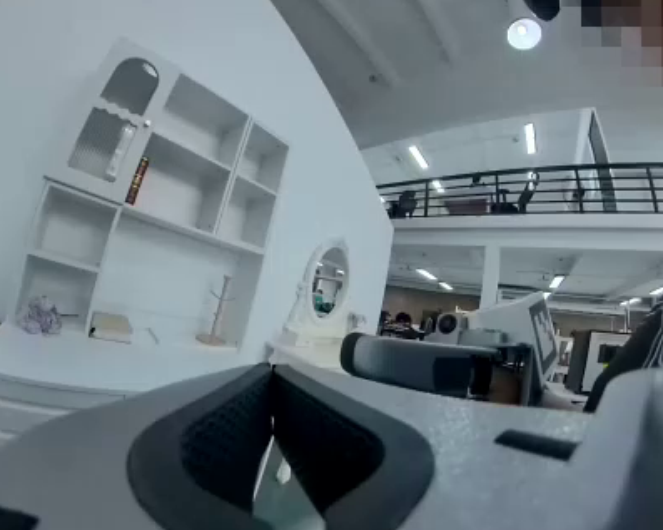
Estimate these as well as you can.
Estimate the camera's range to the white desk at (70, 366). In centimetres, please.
41.6 cm

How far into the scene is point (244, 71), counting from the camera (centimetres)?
122.3 cm

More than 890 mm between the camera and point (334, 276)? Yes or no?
yes

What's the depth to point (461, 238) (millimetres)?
4002 mm

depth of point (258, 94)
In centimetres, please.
132.5 cm

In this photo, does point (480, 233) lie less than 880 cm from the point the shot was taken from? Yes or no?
yes

